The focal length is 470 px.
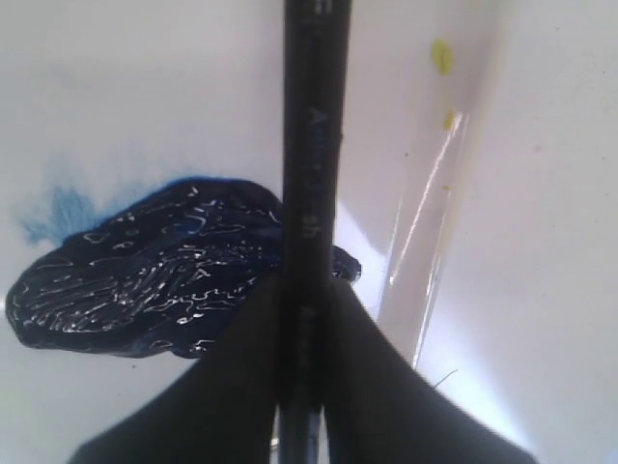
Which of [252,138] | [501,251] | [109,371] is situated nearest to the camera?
[252,138]

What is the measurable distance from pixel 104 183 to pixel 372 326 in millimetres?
88

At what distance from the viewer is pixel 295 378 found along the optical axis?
108 mm

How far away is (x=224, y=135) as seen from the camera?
14.1 centimetres

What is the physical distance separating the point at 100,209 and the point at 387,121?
0.308 ft

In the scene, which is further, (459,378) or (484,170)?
(459,378)

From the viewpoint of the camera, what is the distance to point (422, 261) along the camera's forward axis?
0.672 feet

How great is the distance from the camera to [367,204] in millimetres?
176

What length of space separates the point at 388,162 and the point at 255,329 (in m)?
0.10

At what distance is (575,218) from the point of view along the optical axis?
226 millimetres

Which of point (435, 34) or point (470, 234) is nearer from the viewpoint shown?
point (435, 34)

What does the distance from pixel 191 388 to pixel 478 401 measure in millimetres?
271

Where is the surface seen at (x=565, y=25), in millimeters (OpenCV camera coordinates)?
(87, -62, 162)

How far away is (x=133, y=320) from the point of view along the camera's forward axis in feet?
0.51

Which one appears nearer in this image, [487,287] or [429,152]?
[429,152]

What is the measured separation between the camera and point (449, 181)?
0.604 ft

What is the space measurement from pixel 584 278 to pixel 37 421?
266 millimetres

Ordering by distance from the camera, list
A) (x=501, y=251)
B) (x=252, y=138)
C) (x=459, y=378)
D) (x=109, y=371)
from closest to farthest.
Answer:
(x=252, y=138)
(x=109, y=371)
(x=501, y=251)
(x=459, y=378)

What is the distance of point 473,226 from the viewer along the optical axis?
20.3 centimetres

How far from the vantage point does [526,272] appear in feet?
0.78

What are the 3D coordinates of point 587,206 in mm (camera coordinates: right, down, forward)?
(130, -2, 224)

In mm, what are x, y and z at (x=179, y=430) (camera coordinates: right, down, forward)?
(-16, 28, 61)

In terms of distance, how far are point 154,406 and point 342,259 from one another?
125 millimetres
